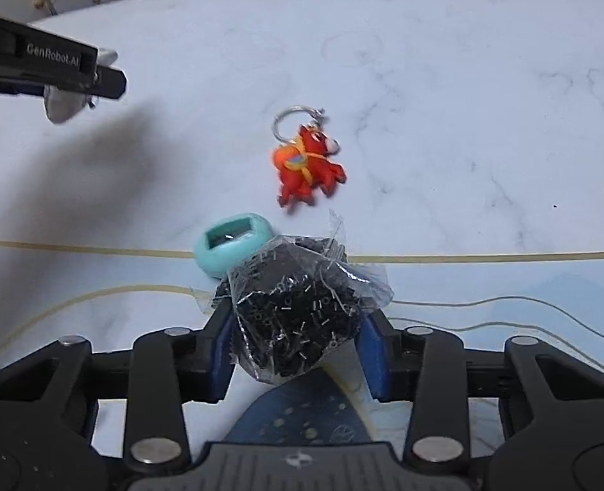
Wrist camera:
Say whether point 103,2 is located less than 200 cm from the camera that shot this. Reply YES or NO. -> YES
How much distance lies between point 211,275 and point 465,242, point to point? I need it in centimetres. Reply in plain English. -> roughly 12.4 cm
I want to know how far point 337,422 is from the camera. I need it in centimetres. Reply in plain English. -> About 19.1 cm.
